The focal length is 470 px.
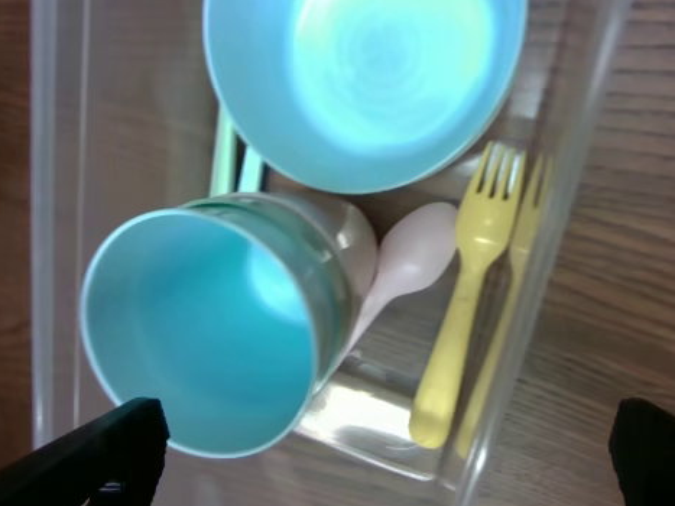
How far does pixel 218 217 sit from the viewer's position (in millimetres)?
130

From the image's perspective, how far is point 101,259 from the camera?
144 millimetres

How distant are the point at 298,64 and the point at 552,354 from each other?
0.18 m

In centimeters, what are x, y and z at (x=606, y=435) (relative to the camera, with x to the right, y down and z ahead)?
(13.3, 9.1, 22.0)

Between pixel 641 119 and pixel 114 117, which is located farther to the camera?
pixel 114 117

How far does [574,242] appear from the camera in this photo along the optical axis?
0.21 metres

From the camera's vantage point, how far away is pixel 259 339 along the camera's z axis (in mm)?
189

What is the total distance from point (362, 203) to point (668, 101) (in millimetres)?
144

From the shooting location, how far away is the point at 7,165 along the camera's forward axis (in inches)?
13.23

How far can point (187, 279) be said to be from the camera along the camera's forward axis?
17.8 cm

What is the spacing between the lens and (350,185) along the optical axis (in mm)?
174

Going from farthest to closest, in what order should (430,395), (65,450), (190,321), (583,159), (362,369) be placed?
(362,369)
(430,395)
(583,159)
(190,321)
(65,450)

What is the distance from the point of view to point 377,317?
0.25 m

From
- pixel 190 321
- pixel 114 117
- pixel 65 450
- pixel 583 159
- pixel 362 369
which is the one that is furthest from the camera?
pixel 114 117

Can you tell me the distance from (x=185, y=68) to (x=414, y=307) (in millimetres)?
182

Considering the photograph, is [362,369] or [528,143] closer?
[528,143]

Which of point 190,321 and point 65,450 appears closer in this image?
point 65,450

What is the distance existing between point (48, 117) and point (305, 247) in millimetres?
256

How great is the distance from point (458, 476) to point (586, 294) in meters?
0.12

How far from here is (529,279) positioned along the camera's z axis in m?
0.22

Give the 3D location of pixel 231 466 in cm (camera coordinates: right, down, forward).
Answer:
(-6.9, 14.1, 31.5)

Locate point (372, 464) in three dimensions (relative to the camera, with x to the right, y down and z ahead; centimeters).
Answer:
(2.1, 12.5, 27.4)

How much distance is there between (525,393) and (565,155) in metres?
0.12
